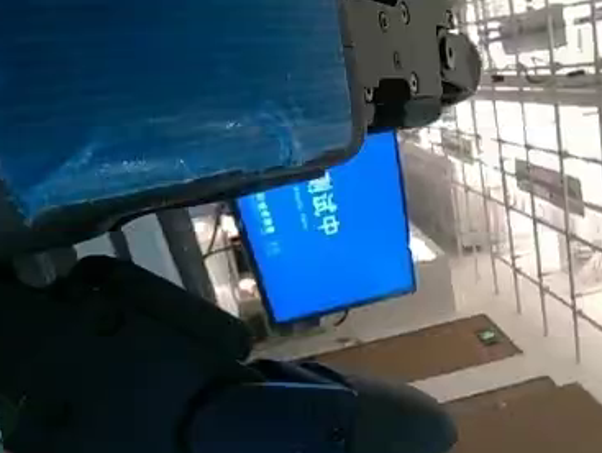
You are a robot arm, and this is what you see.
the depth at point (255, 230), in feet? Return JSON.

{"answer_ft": 4.5}

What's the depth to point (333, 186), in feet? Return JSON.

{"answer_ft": 4.4}

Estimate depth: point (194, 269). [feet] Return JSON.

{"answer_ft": 4.2}

